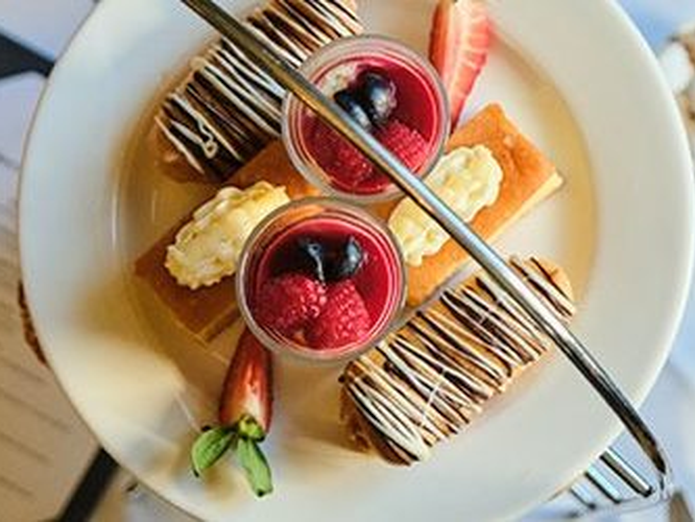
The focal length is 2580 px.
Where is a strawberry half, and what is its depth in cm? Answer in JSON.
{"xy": [243, 416], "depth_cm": 93.0}
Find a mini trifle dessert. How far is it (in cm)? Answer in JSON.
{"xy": [374, 107], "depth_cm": 92.4}
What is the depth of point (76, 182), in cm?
95.2
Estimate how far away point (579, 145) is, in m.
0.974
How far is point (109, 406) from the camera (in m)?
0.941
